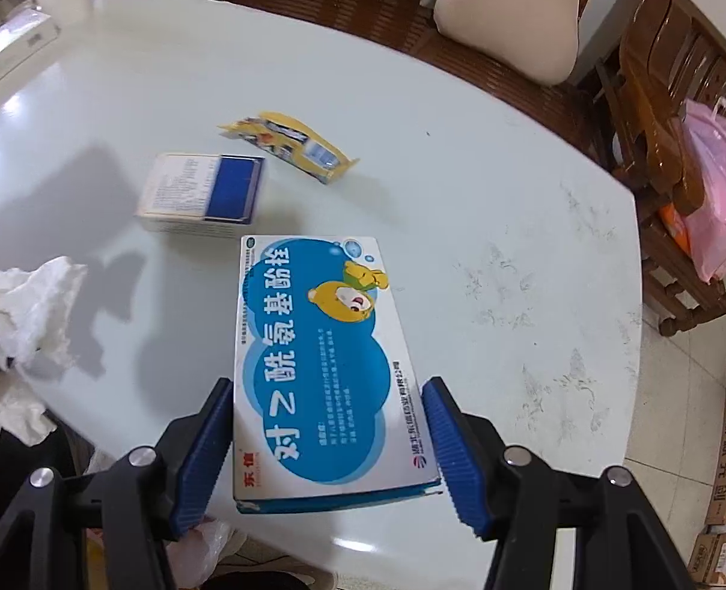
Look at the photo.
Give the depth of the medicine box located at x=319, y=365 relative to the camera. -> approx. 11.6 cm
Find the depth of the spot at pixel x=122, y=464. -> approx. 6.5 cm
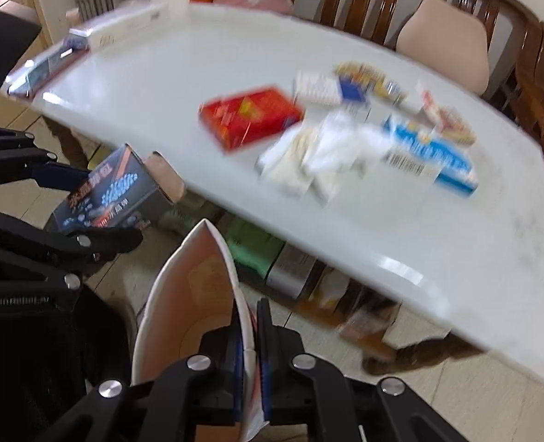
Give the depth of the table located at x=250, y=200 relative to the camera. -> approx. 22.9 cm
Find the depth of the spot at pixel x=339, y=379. -> approx. 6.7 cm
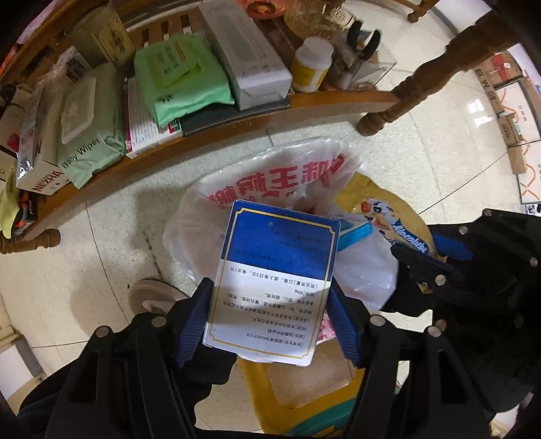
Give the depth of the spot at pixel x=330, y=239 relative to the camera. -> approx. 10.6 cm
Find the depth of the spot at pixel x=292, y=235. -> approx. 10.7 cm
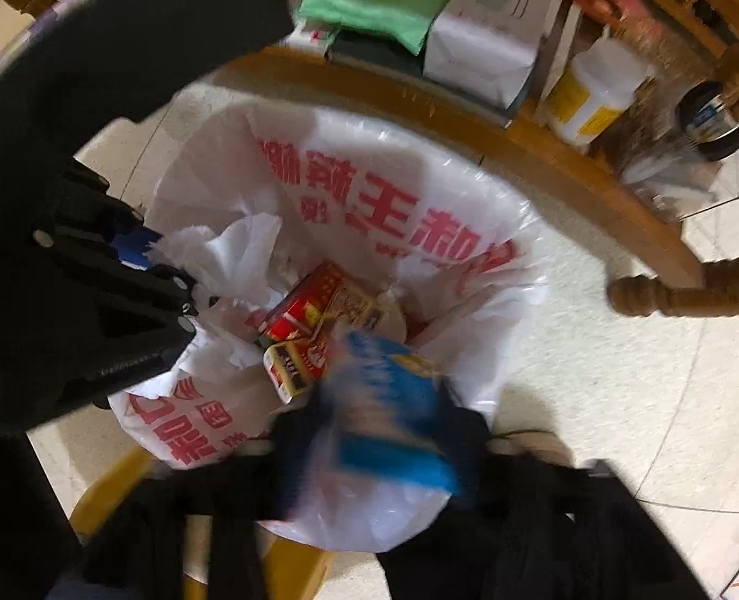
Give the depth of the spot at pixel x=432, y=85 relative to the camera. -> approx. 19.1 cm
Find the depth of the spot at pixel x=177, y=417. -> approx. 18.6 cm
